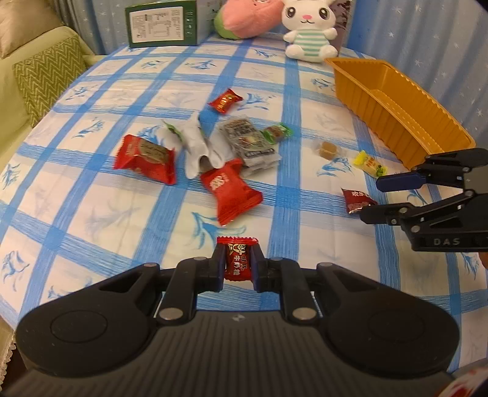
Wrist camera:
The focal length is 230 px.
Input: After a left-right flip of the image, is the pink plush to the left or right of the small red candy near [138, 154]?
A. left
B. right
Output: A.
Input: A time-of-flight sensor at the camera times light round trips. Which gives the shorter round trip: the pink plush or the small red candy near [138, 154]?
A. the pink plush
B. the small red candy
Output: B.
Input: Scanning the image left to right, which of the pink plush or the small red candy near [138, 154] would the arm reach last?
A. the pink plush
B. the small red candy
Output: A.
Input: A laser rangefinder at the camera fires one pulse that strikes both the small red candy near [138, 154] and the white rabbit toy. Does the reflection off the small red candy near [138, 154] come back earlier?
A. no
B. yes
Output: B.
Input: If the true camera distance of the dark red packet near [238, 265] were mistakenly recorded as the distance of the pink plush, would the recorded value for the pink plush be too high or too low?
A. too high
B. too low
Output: B.
